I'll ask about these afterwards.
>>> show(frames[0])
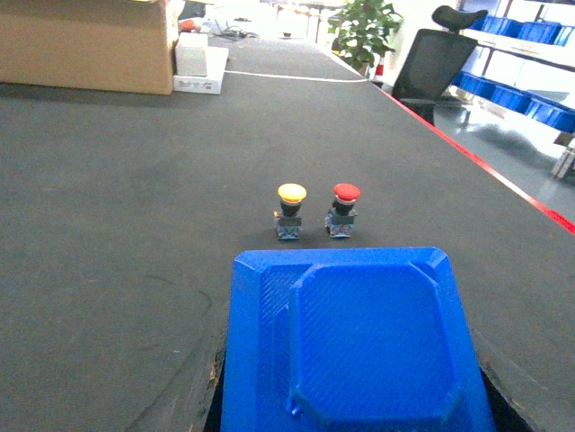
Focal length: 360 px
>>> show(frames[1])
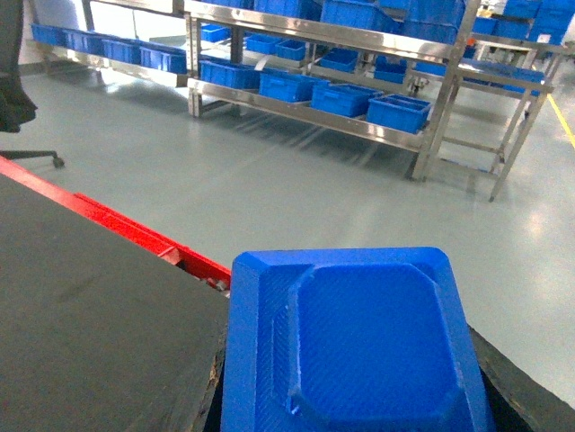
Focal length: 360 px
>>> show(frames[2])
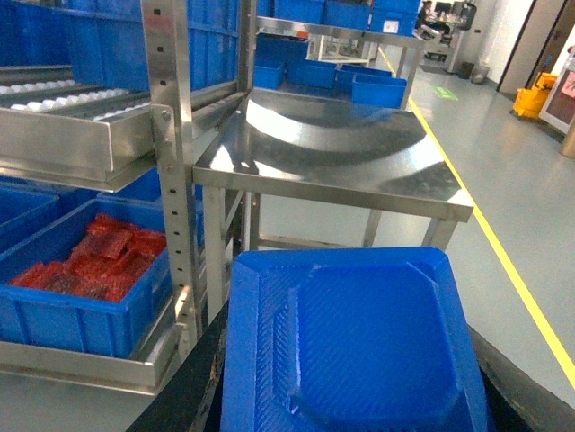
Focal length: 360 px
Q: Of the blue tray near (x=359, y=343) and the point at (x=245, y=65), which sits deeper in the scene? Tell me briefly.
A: Looks like the point at (x=245, y=65).
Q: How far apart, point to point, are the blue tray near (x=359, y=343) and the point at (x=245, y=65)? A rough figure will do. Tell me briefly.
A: approx 122 cm
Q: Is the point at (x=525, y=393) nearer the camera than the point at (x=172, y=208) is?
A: Yes
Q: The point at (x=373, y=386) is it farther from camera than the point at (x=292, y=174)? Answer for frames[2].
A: No
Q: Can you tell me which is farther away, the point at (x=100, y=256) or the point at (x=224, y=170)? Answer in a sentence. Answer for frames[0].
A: The point at (x=224, y=170) sits farther back.
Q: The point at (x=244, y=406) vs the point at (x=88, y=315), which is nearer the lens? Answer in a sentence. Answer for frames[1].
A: Pretty sure it's the point at (x=244, y=406).
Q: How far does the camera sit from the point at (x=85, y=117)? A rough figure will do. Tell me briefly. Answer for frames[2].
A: Somewhere near 77 cm.
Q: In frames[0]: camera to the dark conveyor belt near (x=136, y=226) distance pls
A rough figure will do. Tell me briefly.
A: Estimated at 53 cm.
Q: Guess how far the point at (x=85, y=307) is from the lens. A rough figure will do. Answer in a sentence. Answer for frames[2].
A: I'd say 72 cm.
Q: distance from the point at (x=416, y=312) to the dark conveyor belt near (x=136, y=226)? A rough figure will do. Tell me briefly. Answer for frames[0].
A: About 52 cm, straight-line.
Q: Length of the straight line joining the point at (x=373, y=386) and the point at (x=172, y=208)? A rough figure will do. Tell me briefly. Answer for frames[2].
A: Around 69 cm, point to point.
